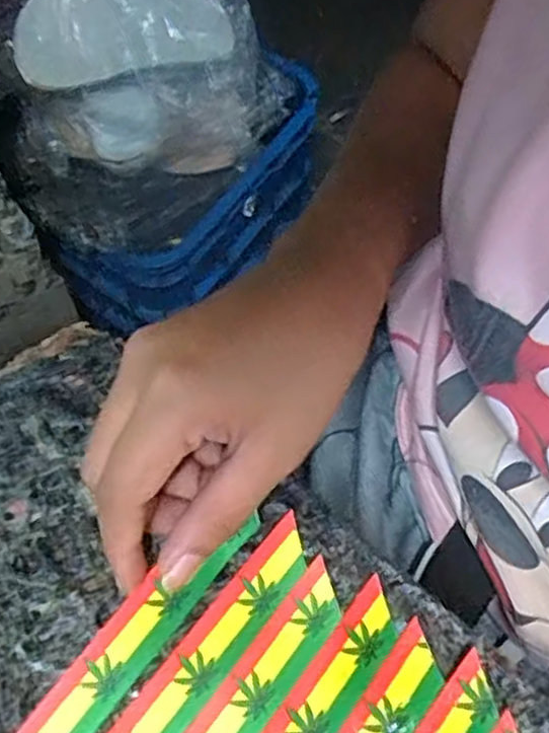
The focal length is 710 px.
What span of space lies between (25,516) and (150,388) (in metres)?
0.090

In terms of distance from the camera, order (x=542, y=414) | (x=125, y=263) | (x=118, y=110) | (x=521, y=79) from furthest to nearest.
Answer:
1. (x=125, y=263)
2. (x=118, y=110)
3. (x=542, y=414)
4. (x=521, y=79)

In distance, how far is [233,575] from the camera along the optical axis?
25.8cm

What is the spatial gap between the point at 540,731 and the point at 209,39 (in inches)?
27.02

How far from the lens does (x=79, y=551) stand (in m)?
0.261

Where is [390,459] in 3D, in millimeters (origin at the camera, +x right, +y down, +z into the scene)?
(67, 54, 417)

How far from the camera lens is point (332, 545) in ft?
0.882

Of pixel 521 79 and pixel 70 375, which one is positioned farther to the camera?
pixel 70 375

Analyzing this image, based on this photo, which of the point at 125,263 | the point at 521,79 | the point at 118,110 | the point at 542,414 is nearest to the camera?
the point at 521,79

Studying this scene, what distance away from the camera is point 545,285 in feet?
0.765

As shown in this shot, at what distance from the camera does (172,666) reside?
0.245 m

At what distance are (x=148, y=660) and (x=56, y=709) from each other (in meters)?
0.032

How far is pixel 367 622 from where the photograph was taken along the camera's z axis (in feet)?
0.843

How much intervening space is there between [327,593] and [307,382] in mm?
80

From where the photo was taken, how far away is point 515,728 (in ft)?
0.797

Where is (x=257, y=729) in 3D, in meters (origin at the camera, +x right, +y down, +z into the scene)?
(-0.006, 0.120, 0.238)

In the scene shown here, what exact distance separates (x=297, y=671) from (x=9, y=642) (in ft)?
0.328

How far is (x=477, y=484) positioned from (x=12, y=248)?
0.545 meters

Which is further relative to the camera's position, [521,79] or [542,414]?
[542,414]

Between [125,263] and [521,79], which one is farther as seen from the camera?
[125,263]

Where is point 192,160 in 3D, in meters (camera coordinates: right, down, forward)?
(-0.091, -0.227, 0.780)

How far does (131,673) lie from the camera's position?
0.242m

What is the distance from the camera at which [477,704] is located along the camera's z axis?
24.4 cm
